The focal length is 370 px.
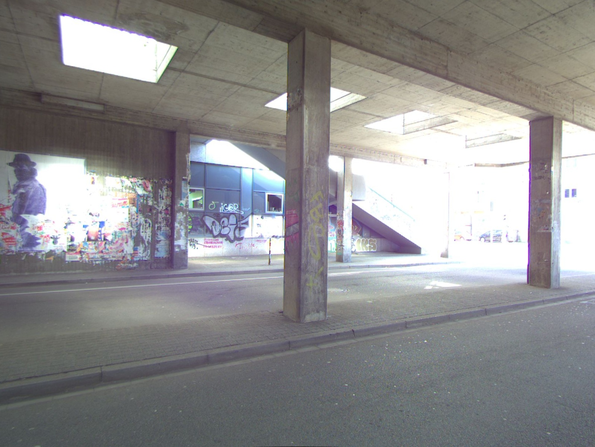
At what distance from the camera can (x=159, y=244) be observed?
12.2 meters

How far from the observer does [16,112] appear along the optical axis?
403 inches

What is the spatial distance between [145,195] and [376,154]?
10.2m

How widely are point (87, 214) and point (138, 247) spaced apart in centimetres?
173

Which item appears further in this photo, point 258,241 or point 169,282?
point 258,241

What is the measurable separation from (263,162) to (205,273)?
258 inches

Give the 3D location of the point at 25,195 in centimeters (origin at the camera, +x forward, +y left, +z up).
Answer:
(1035, 765, 75)

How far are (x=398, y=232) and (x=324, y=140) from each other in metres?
15.9

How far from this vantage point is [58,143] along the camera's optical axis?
10756mm

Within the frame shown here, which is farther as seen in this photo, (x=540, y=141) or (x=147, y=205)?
(x=147, y=205)

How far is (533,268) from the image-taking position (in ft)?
29.9

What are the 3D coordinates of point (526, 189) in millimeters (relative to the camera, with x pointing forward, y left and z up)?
(9441, -5928, 843)

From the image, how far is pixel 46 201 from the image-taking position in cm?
1061

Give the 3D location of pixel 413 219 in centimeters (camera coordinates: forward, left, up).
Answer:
(2086, -663, 20)

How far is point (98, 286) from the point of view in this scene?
862 cm

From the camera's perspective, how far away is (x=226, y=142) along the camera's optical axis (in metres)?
16.9

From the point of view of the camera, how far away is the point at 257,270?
41.6ft

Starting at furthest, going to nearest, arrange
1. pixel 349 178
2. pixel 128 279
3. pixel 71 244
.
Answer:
pixel 349 178 → pixel 71 244 → pixel 128 279

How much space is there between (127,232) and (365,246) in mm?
13505

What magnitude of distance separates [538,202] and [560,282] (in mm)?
2081

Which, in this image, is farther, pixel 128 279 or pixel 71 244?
pixel 71 244

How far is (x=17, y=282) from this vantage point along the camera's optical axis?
30.3 feet

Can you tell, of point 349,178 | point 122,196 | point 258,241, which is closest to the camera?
point 122,196
